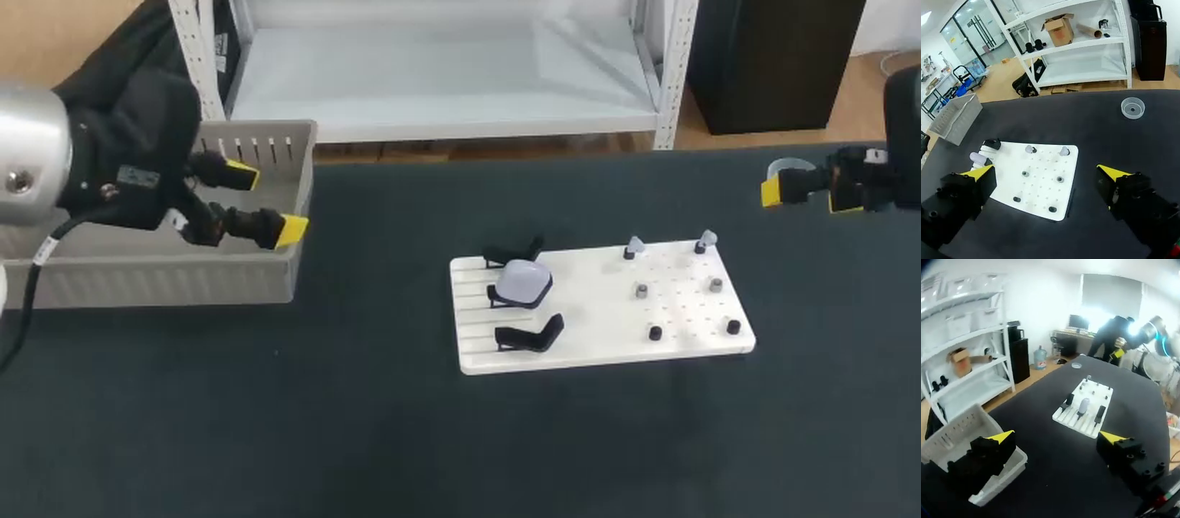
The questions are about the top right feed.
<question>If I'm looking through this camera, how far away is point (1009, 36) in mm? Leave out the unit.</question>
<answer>1157</answer>
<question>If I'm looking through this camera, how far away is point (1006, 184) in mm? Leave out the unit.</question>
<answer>296</answer>
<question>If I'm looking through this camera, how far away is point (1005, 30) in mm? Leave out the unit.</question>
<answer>1085</answer>
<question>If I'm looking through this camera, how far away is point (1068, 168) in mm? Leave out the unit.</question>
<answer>270</answer>
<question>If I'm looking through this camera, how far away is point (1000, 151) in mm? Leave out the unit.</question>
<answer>363</answer>
